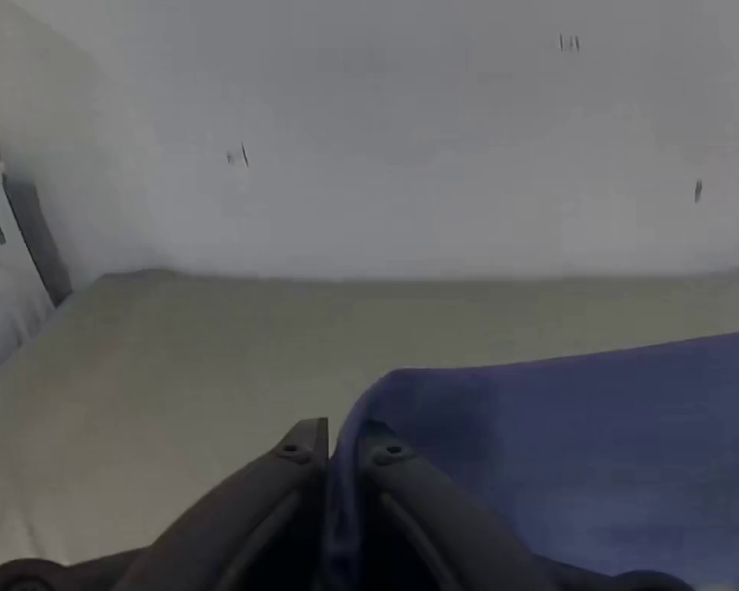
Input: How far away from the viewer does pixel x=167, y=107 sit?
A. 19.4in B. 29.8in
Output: B
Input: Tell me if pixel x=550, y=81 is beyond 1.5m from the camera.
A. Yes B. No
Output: B
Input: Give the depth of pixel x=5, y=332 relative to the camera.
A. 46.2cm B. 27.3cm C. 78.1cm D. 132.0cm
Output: C
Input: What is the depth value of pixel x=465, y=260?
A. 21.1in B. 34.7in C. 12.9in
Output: B
